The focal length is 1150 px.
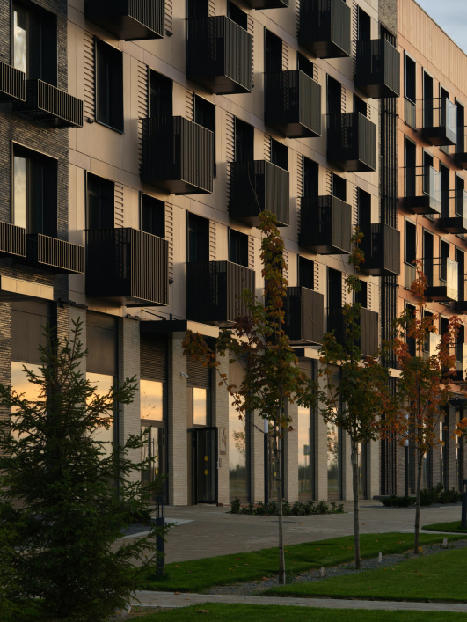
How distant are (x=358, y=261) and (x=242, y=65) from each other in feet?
49.3

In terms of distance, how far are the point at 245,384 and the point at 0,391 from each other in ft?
19.1

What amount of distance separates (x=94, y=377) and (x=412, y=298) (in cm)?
2582

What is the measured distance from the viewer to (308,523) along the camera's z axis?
2901 centimetres

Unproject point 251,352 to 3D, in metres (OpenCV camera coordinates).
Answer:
(0.28, 0.65, 18.08)

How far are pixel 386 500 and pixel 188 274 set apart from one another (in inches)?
533

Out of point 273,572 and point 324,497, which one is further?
point 324,497

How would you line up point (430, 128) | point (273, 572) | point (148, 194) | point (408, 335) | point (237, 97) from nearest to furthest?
point (273, 572)
point (408, 335)
point (148, 194)
point (237, 97)
point (430, 128)

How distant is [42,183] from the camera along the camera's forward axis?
86.1ft

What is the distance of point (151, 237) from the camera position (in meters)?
28.4

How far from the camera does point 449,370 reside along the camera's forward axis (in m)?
25.0

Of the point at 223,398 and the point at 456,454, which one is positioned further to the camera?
the point at 456,454

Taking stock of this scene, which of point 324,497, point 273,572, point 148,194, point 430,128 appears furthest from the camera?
point 430,128

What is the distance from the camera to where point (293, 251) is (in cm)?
3928

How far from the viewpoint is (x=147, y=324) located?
30.6 m

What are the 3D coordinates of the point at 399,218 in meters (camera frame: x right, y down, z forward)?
(7.44, -4.13, 51.24)

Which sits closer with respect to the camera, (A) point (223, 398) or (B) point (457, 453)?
(A) point (223, 398)

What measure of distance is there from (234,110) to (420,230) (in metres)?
20.1

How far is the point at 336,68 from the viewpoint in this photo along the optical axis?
44.0 metres

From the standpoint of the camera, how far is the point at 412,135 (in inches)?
2099

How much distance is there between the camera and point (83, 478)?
12.6 meters

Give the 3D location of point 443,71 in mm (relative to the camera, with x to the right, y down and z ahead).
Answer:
(10776, -12262, 58531)

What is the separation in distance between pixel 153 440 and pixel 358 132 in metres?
16.3
